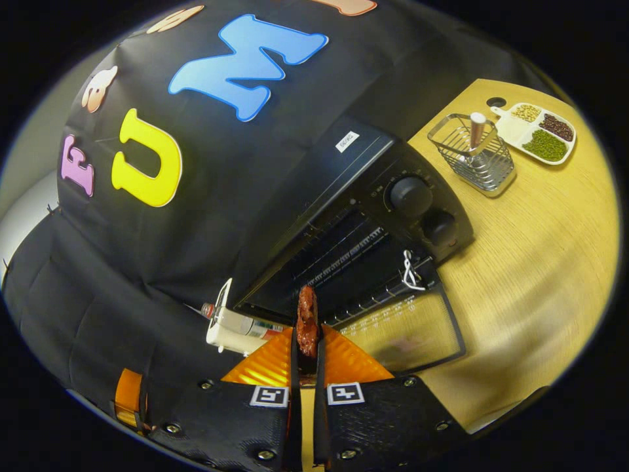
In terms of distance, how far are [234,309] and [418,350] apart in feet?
0.88

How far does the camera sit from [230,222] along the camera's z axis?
2.045 ft

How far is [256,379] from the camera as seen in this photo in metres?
0.07

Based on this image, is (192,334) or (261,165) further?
(192,334)

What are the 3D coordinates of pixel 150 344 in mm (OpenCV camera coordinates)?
(-936, 706, 776)

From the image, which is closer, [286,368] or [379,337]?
[286,368]

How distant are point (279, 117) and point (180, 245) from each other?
596mm

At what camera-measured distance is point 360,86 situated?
0.35 metres

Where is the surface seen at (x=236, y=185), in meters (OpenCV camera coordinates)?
(-0.213, -0.159, 0.542)

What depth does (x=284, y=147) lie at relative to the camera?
1.546ft

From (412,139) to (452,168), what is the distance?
9.68 inches

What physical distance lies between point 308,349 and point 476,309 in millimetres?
199

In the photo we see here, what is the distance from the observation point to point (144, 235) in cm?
62.0

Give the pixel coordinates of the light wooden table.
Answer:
[536, 262]

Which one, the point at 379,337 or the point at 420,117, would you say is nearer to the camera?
the point at 379,337

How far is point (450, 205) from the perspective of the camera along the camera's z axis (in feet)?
0.59

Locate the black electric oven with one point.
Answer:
(366, 217)

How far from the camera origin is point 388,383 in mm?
60

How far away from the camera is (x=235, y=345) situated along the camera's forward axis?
43.4 centimetres
